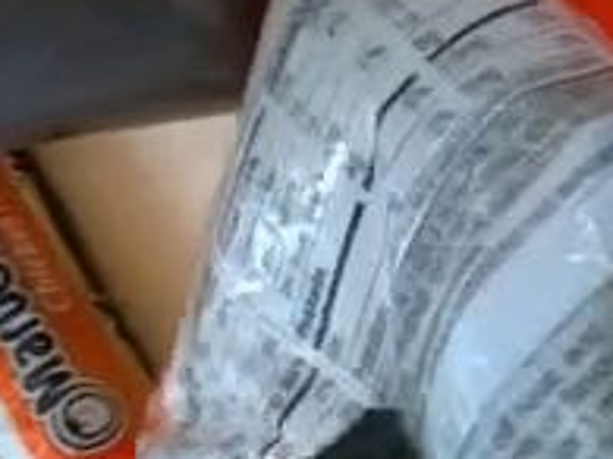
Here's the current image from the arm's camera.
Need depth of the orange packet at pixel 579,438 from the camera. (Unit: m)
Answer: 0.077
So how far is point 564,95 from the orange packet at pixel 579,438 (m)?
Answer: 0.030
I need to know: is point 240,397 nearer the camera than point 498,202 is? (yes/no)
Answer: No
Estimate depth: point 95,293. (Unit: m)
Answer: 0.222
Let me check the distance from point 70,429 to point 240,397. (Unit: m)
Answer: 0.100
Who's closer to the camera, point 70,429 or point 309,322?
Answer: point 309,322
